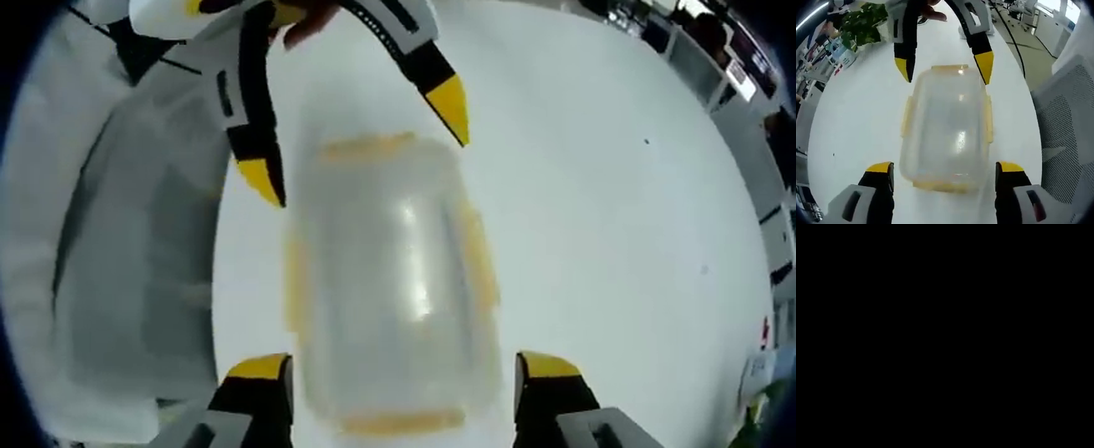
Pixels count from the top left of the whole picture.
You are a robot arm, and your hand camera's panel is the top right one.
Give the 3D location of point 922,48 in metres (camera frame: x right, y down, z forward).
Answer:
(-0.077, -0.215, 0.335)

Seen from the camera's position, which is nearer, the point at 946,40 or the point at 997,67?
the point at 997,67

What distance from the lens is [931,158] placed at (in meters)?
0.19

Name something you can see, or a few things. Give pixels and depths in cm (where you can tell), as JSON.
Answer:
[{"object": "white table", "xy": [850, 120]}, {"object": "container", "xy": [946, 134], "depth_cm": 20.5}, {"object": "latches", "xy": [988, 121]}]

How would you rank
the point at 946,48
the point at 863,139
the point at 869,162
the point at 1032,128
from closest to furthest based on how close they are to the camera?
the point at 1032,128 < the point at 869,162 < the point at 863,139 < the point at 946,48

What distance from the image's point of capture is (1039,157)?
0.15 meters

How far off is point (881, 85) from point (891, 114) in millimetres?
119

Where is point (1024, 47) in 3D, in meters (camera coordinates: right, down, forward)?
(1.388, -1.134, 1.353)

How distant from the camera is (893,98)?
0.26 m

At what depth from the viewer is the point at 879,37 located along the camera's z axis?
38.6cm

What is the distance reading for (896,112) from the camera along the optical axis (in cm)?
24.3

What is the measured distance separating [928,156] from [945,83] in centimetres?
16.2

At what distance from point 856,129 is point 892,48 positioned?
35.2cm

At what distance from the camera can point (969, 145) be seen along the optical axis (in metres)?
0.19

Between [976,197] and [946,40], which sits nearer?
[976,197]

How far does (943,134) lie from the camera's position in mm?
205

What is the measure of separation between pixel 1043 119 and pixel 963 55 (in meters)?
0.28

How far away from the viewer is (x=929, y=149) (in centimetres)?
19.7
